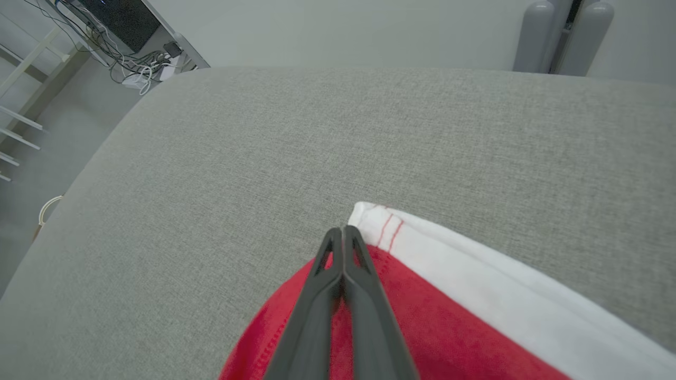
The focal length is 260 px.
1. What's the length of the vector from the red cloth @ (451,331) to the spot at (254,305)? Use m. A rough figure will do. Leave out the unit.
0.11
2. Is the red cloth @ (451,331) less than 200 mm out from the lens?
Yes.
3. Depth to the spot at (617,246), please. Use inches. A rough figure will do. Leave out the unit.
4
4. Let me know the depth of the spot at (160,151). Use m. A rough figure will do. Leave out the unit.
0.30
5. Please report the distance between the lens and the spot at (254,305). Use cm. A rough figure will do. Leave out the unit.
16
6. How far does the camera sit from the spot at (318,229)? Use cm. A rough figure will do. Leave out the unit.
17
